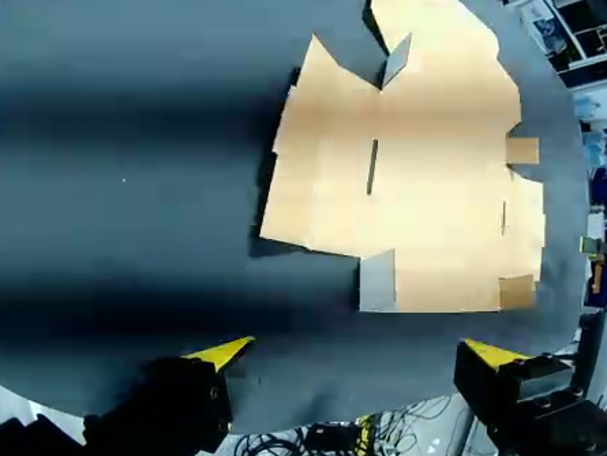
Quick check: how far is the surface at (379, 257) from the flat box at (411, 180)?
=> ~7.1 cm
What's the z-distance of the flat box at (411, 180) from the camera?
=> Approximately 22.0 cm.
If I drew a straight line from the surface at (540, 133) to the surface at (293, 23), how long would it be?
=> I get 42.6 cm.
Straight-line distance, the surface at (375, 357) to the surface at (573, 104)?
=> Approximately 85.2 cm.
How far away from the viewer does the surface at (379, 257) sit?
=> Maybe 20.2 cm.
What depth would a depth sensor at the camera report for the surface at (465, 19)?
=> 26.9 cm from the camera.
